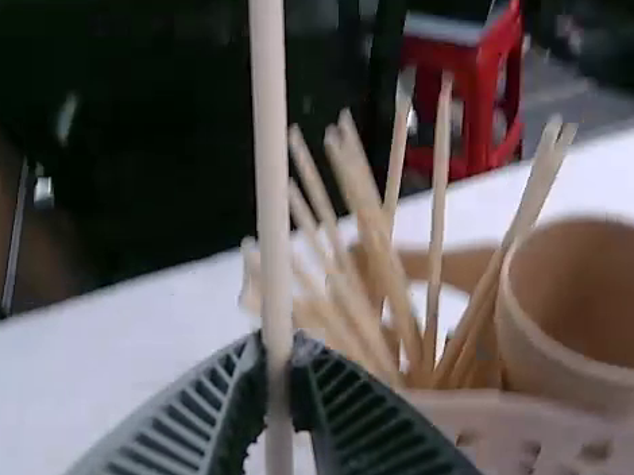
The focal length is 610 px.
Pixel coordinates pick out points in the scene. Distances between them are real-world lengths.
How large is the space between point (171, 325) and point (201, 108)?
0.27 metres

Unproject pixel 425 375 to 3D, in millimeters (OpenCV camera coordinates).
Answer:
(48, 61, 270)

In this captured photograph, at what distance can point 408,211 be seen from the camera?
0.52 meters

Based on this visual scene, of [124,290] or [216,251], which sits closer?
[124,290]

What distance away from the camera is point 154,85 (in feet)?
1.95

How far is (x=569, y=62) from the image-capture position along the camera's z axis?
188.2cm

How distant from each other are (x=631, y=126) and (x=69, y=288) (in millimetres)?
1487

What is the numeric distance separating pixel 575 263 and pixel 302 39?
0.42 metres

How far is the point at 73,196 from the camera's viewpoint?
0.70 m

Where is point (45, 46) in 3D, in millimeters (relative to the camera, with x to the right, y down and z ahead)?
(-242, -170, 538)

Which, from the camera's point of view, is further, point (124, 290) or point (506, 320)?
point (124, 290)

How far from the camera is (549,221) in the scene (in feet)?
0.78

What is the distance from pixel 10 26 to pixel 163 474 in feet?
1.76

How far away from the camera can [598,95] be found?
5.788 ft

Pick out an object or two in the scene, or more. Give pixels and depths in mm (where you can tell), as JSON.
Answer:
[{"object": "single chopstick", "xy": [265, 109]}, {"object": "paper cup", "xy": [609, 312], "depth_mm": 256}, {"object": "red stool", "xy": [486, 69], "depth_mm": 1310}]

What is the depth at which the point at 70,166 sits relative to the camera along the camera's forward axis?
667 mm

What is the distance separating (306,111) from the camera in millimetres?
694
